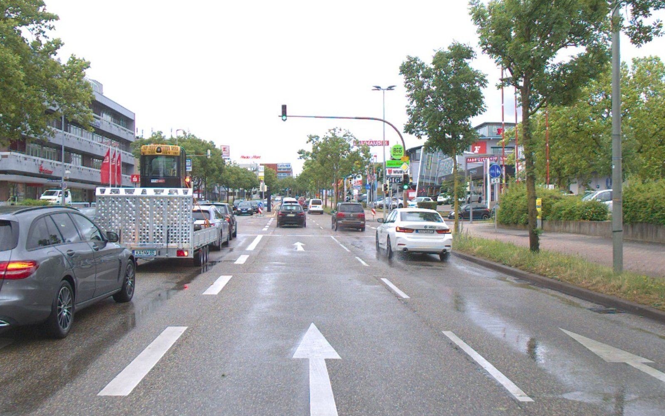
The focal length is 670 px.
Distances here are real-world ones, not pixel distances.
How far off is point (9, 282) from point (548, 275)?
10.9 m

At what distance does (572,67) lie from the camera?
641 inches

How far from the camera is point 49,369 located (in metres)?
6.29

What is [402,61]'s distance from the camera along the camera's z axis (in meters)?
26.1

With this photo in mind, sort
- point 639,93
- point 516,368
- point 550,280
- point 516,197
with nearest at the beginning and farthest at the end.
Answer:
1. point 516,368
2. point 550,280
3. point 516,197
4. point 639,93

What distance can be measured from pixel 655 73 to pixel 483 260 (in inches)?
1423

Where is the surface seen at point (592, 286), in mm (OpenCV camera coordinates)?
(4701, 1346, 12368)

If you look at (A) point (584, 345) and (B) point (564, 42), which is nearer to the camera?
(A) point (584, 345)

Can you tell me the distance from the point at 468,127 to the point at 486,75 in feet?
6.38

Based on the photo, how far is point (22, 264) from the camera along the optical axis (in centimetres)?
672

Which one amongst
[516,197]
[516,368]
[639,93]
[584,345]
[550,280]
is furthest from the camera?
[639,93]

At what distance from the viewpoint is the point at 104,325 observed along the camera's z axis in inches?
337

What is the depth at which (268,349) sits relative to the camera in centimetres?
709

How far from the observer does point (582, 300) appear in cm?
1137

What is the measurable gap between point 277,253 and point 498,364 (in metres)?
14.5

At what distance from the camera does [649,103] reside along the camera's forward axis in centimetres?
4762

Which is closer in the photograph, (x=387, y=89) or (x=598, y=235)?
(x=598, y=235)

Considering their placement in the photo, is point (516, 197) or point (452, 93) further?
point (516, 197)

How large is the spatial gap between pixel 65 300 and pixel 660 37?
1023 centimetres

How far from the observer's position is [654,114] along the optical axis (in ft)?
151

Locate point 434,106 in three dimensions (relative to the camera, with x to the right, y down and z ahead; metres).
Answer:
(3.79, -3.58, 25.22)

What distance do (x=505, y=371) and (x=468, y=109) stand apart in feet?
67.5

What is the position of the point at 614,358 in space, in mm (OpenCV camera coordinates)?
(2884, 1462, 7010)
